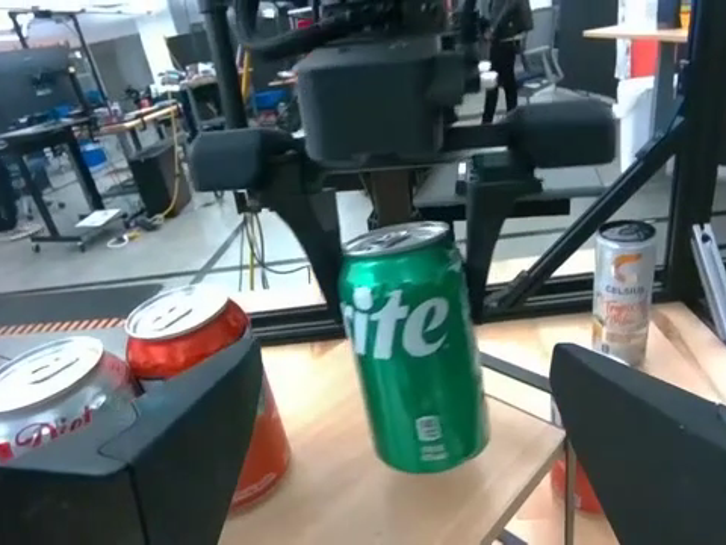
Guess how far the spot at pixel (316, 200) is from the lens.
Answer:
236 mm
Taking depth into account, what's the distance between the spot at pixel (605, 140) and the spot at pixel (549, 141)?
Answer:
22 mm
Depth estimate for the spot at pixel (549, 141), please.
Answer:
201 mm
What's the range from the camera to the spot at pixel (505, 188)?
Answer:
212 mm
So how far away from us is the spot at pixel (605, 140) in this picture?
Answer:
197 mm
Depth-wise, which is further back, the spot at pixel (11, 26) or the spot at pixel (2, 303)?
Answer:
the spot at pixel (11, 26)
